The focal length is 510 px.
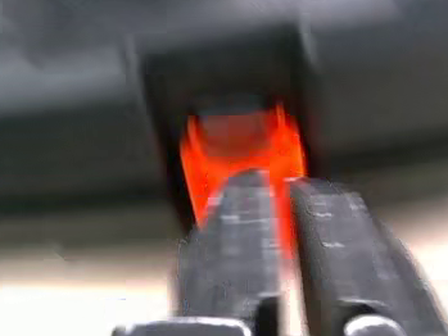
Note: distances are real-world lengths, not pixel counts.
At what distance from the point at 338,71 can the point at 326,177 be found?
33 mm

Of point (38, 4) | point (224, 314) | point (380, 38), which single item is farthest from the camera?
point (38, 4)

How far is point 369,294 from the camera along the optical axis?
0.223ft

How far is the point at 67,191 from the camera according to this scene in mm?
128

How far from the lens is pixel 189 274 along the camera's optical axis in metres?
0.072

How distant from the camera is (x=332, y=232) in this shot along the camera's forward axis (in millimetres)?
78

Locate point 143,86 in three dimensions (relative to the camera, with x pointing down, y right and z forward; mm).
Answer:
(-18, -17, 111)

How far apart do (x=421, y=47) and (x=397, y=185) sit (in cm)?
4.1

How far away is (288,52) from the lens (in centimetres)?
10.9

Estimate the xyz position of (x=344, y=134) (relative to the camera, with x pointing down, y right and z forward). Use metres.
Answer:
(-0.008, 0.029, 0.120)

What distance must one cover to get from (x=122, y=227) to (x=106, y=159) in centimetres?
2.9

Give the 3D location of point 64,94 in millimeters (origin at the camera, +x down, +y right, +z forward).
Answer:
(-16, -34, 111)

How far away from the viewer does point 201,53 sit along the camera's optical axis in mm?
112

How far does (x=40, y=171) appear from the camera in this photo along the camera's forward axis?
0.122 meters

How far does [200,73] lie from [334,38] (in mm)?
30

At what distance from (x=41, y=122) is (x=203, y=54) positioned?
3.9 cm

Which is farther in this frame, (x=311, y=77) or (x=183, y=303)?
(x=311, y=77)

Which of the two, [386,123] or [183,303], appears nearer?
[183,303]

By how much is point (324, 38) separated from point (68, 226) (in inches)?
3.32

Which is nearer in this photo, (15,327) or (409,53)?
(409,53)

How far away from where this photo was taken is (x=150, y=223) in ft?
0.461

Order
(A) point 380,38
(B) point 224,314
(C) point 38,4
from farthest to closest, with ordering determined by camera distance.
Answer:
(C) point 38,4, (A) point 380,38, (B) point 224,314

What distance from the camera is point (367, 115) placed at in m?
0.117
